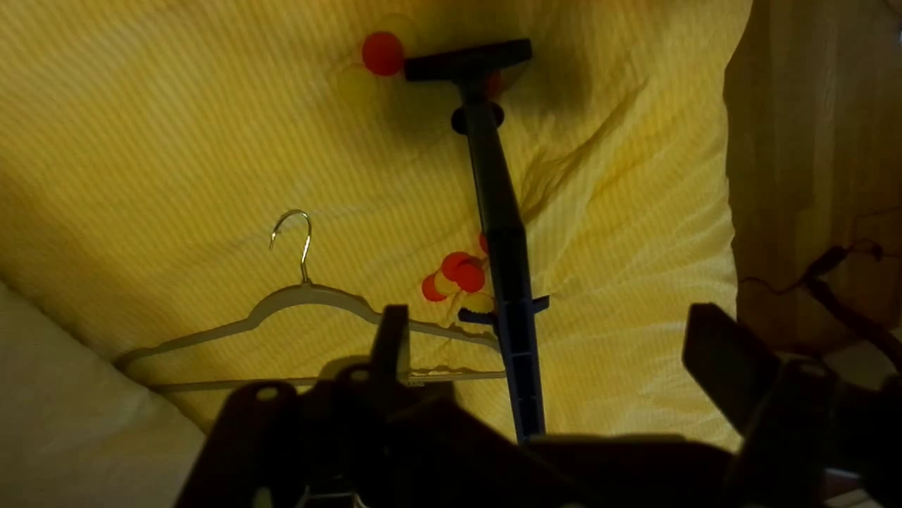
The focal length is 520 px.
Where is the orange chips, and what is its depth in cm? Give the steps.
Pixel: (382, 54)
Edges: (361, 53), (404, 53)
Apparent size = 404 - 361 = 43 px
Actual size ≈ 3.2 cm
Depth = focal length * actual size / apparent size = 520 * 3.2 / 43 = 38.7 cm
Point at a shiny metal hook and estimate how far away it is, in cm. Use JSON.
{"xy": [303, 259], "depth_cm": 48.5}
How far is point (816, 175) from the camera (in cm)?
152.2
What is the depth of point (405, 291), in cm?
52.7
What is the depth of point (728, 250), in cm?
57.1
